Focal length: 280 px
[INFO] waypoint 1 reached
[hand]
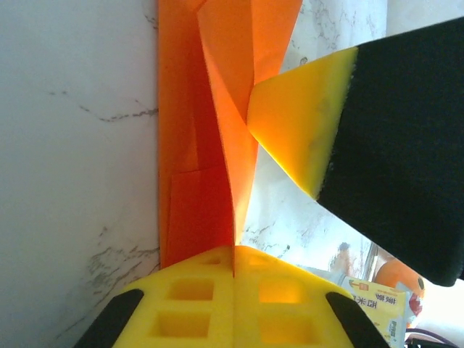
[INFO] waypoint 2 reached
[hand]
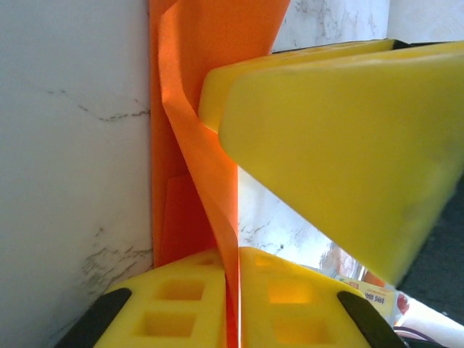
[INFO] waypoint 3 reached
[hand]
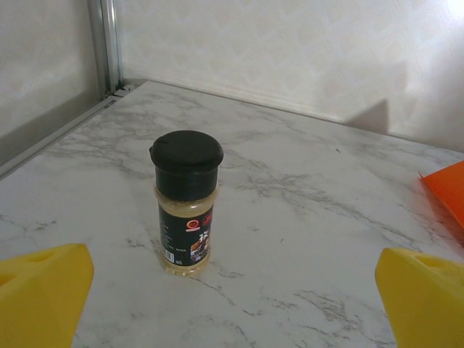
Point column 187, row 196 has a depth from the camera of 16.1 cm.
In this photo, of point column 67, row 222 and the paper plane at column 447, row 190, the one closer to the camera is point column 67, row 222.
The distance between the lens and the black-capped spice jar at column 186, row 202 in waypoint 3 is 16.4 cm.
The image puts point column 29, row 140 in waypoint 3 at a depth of 37.9 cm.
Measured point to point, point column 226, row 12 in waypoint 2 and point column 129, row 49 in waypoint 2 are 3.7 cm apart.
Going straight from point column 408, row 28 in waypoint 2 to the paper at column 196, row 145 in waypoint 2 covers 57.4 cm.
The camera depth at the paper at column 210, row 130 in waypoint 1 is 8.8 cm.
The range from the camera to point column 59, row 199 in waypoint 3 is 25.6 cm.
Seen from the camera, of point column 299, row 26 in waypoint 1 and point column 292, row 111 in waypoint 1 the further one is point column 299, row 26 in waypoint 1.
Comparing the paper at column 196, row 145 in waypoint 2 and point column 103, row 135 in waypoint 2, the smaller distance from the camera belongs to point column 103, row 135 in waypoint 2.
